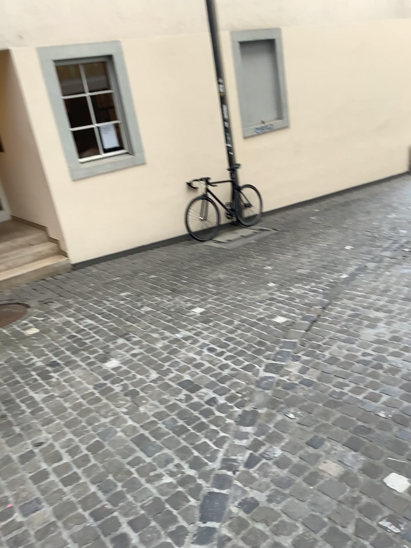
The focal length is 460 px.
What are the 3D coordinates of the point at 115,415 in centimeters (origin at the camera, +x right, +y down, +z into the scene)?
(-53, 89, 274)

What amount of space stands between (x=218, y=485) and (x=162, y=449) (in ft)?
1.33

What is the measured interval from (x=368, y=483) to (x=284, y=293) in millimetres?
2491

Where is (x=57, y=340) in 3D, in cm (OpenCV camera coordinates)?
(-126, 62, 391)

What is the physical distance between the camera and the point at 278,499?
77.6 inches

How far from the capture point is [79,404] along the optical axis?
2893 mm

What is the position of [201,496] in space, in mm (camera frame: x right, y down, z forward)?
(-15, 1031, 2053)

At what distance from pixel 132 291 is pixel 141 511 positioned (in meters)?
3.03

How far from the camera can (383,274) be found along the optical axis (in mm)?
4484

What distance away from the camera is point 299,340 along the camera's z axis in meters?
3.39

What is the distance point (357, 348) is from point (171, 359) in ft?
4.33

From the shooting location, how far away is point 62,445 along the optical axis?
2.51m

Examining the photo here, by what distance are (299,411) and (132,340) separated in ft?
5.37

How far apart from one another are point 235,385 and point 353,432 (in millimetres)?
829

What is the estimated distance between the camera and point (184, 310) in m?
4.22

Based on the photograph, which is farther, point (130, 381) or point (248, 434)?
point (130, 381)

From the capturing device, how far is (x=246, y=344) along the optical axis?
11.3ft

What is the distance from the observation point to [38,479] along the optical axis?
2.28 m

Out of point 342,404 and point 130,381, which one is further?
point 130,381

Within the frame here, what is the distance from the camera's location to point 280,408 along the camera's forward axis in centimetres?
261
